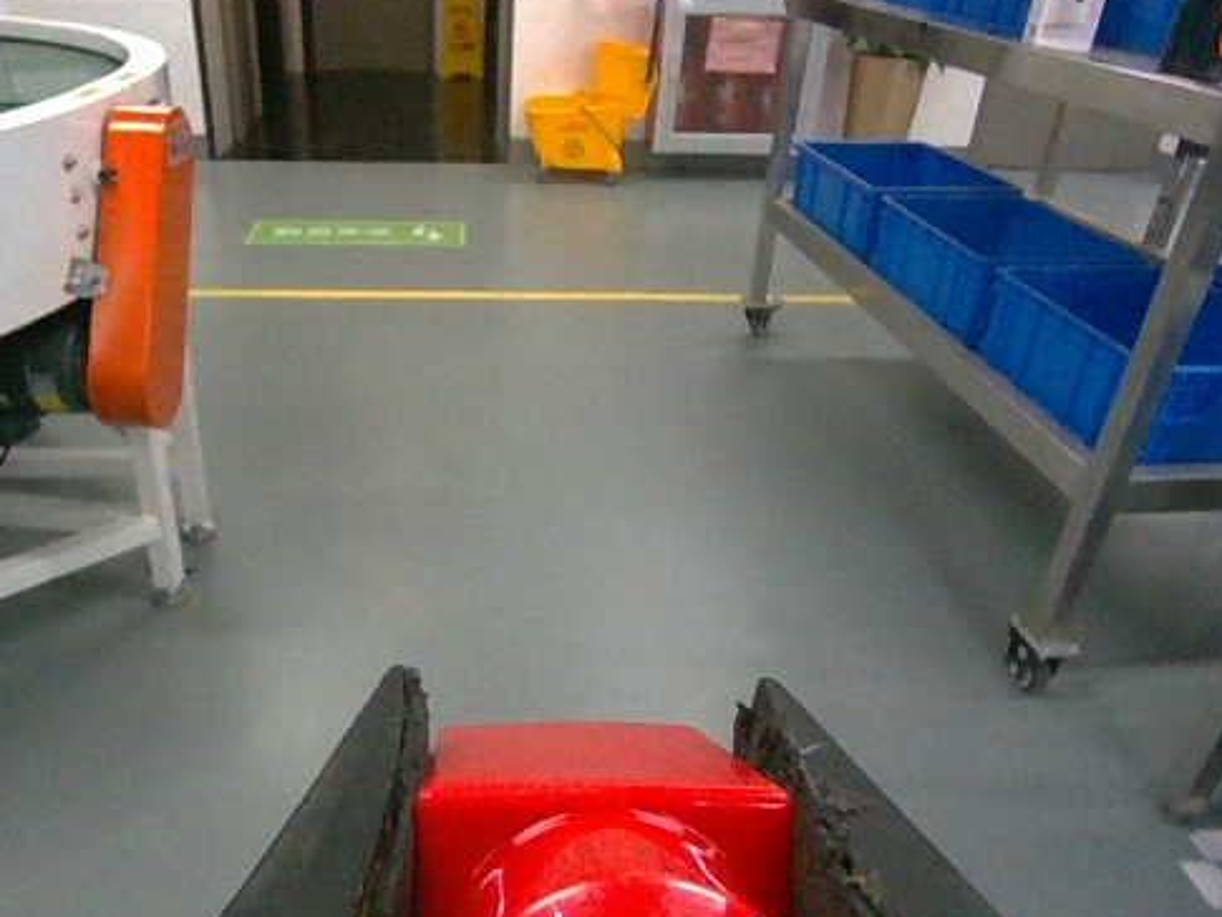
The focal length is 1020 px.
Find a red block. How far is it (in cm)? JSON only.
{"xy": [608, 867], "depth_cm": 7.3}
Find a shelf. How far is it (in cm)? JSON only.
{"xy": [966, 353], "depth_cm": 181.0}
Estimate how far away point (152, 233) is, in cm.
136.6
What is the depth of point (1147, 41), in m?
1.613
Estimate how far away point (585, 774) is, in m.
0.084
